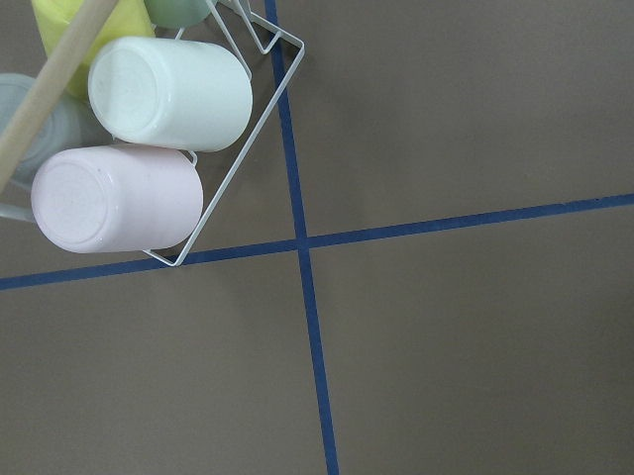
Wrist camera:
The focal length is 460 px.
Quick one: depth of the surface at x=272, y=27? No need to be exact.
It's about 0.41 m away.
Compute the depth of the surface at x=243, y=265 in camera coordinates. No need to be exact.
Around 0.41 m.
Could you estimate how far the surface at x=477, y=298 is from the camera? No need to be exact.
I'd say 0.41 m.
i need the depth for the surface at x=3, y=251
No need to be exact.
It's 0.42 m away.
